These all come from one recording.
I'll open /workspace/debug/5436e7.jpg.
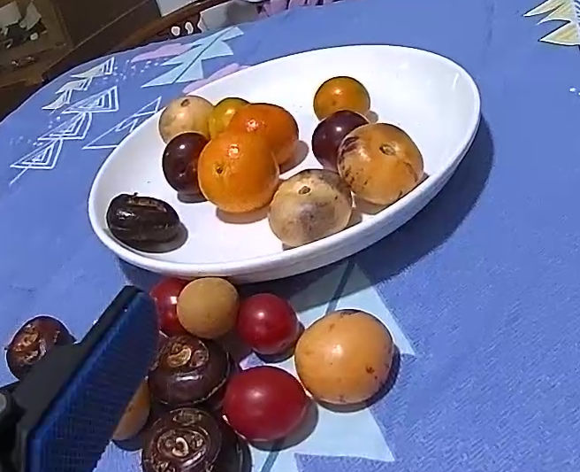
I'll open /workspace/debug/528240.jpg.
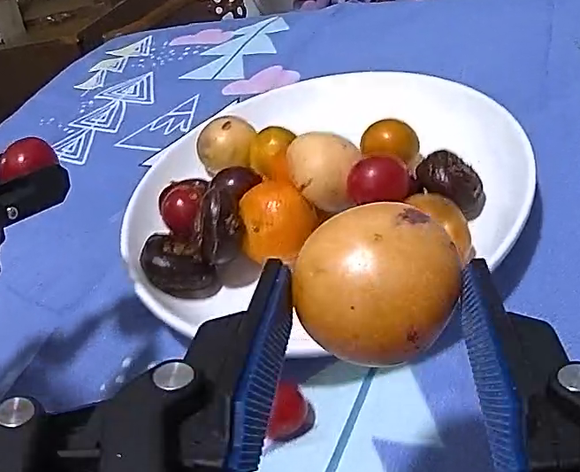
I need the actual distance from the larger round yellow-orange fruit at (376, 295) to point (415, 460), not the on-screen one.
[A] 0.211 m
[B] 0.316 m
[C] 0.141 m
[C]
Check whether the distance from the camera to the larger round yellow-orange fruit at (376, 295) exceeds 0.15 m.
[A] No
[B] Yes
[A]
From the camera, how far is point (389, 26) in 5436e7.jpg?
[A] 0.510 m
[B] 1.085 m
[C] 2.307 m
[A]
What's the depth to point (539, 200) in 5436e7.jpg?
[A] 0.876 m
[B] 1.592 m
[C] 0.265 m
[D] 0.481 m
[C]
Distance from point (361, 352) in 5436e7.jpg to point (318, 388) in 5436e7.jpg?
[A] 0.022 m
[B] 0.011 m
[A]
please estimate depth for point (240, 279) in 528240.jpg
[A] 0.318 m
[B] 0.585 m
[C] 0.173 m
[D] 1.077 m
[A]
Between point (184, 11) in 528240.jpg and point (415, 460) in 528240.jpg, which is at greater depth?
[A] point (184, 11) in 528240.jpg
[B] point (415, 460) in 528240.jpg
[A]
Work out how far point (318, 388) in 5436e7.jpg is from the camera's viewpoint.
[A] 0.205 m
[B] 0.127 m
[A]
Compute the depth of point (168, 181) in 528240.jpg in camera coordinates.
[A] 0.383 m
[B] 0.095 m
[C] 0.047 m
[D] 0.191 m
[A]
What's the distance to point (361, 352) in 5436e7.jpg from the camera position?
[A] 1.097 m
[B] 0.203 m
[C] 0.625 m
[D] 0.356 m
[B]
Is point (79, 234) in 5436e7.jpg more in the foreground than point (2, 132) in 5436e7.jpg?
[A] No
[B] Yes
[B]
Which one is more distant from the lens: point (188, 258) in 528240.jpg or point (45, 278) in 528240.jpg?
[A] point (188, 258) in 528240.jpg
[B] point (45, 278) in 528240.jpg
[B]
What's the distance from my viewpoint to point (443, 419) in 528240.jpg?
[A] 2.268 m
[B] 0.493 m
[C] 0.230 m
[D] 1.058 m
[C]
